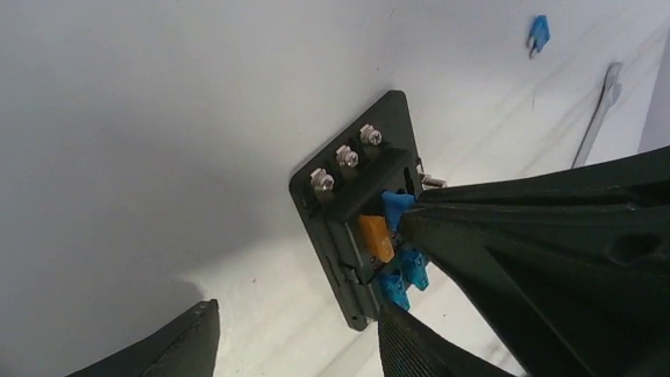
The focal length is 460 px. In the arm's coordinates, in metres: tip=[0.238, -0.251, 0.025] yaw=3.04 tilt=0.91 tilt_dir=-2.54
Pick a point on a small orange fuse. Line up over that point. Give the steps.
Small orange fuse: pixel (373, 228)
Where the gripper would land: (244, 289)
Offset right in the picture: about 0.038 m
Offset up in the picture: about 0.020 m
Picture right, in the arm's axes = (cos(yaw), sin(yaw)) = (cos(3.04), sin(3.04)) = (-0.995, 0.101)
Picture up, in the arm's axes = (-sin(yaw), cos(yaw)) = (-0.101, -0.995)
Move = offset right * picture right + offset up * picture up = 0.038 * (-0.995, 0.101) + 0.020 * (-0.101, -0.995) = (-0.040, -0.016) m
Target = tip + move = (0.238, -0.251) + (-0.040, -0.016) = (0.198, -0.267) m
Distance to move = sqrt((-0.040)^2 + (-0.016)^2) = 0.043 m
Lined up already (within 0.02 m)? 0.043 >= 0.02, so no
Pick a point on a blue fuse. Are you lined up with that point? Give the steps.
Blue fuse: pixel (392, 283)
Where the gripper would land: (244, 289)
Offset right in the picture: about 0.052 m
Offset up in the picture: about -0.005 m
Picture right, in the arm's axes = (cos(yaw), sin(yaw)) = (cos(3.04), sin(3.04)) = (-0.995, 0.101)
Picture up, in the arm's axes = (-sin(yaw), cos(yaw)) = (-0.101, -0.995)
Move = offset right * picture right + offset up * picture up = 0.052 * (-0.995, 0.101) + (-0.005) * (-0.101, -0.995) = (-0.051, 0.010) m
Target = tip + move = (0.238, -0.251) + (-0.051, 0.010) = (0.187, -0.241) m
Distance to move = sqrt((-0.051)^2 + 0.010^2) = 0.052 m
Lined up (within 0.02 m)? 0.052 >= 0.02, so no
